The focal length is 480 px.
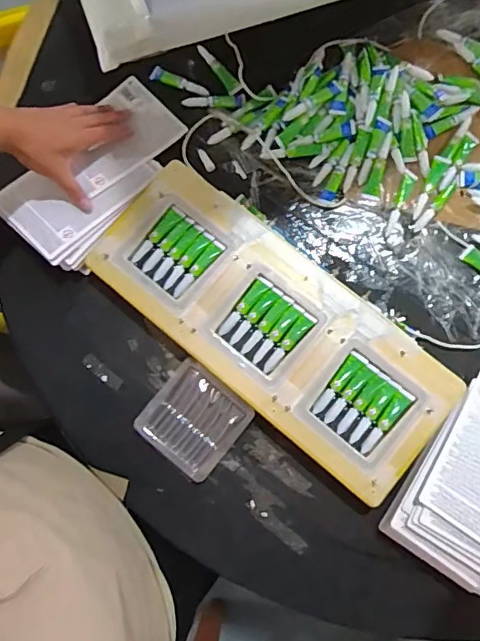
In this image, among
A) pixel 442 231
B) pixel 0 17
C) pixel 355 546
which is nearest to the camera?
pixel 355 546

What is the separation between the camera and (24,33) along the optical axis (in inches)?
26.58

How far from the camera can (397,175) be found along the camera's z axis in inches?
23.05

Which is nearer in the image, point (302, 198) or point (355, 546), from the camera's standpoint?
point (355, 546)

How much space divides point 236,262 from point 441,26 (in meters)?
0.420

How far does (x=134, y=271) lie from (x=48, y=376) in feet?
0.543

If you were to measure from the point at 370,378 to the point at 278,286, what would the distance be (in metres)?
0.144

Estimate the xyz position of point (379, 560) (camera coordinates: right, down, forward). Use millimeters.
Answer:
(151, 260, 523)

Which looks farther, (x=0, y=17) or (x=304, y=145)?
(x=0, y=17)

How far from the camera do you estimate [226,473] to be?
0.555 meters

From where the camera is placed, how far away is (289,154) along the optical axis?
0.607 meters

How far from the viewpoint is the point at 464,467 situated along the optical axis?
495 millimetres

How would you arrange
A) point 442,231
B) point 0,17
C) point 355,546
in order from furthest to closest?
point 0,17 → point 442,231 → point 355,546

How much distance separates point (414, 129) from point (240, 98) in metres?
0.223

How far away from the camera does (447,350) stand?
1.831 ft

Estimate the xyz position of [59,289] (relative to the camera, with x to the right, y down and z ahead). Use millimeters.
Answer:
(-221, -38, 596)

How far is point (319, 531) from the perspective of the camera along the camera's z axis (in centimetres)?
53.7

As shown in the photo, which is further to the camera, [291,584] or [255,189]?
[255,189]

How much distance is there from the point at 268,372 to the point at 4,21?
32.91 inches

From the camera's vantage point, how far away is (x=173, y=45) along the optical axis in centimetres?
51.0

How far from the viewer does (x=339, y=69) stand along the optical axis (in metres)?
0.603

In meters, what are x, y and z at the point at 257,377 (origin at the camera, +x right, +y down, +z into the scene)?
(0.019, 0.063, 0.536)

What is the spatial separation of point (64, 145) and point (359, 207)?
0.354 meters
